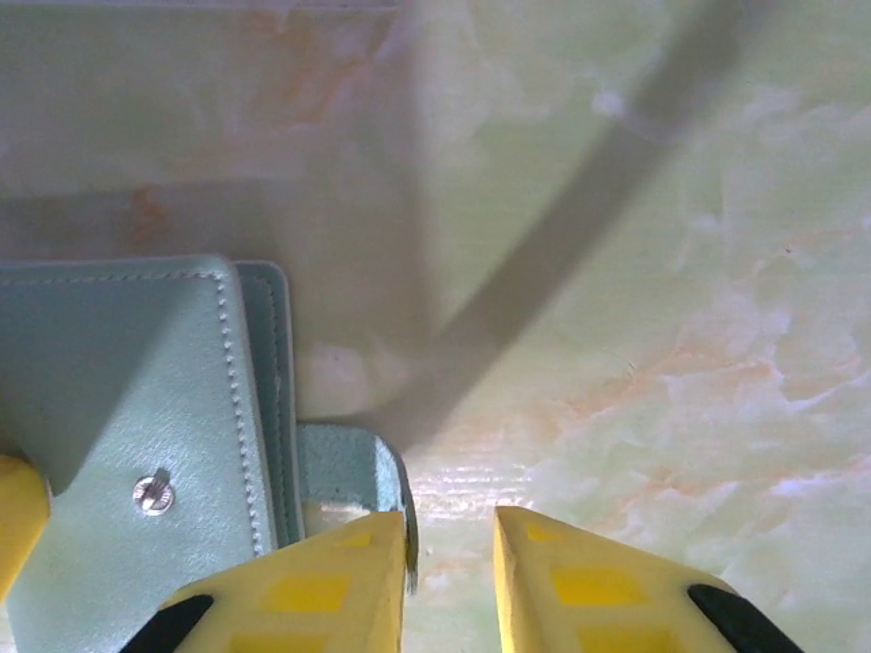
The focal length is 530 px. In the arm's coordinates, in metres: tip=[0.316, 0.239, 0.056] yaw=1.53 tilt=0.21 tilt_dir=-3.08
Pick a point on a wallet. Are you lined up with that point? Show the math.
Wallet: at (146, 367)
Where the gripper would land: (451, 433)
Offset right in the image: about -0.066 m
Offset up in the image: about 0.023 m
Image right, in the arm's axes = (cos(yaw), sin(yaw)) = (cos(1.53), sin(1.53)) = (0.041, 0.999)
Image up, in the arm's axes = (-sin(yaw), cos(yaw)) = (-0.999, 0.041)
Move = offset right * image right + offset up * image up = -0.066 * (0.041, 0.999) + 0.023 * (-0.999, 0.041) = (-0.026, -0.065) m
Goal = tip + move = (0.316, 0.239) + (-0.026, -0.065) = (0.290, 0.174) m
Length of the move = sqrt((-0.026)^2 + (-0.065)^2) = 0.070 m
Lined up (within 0.02 m)? 0.070 >= 0.02, so no
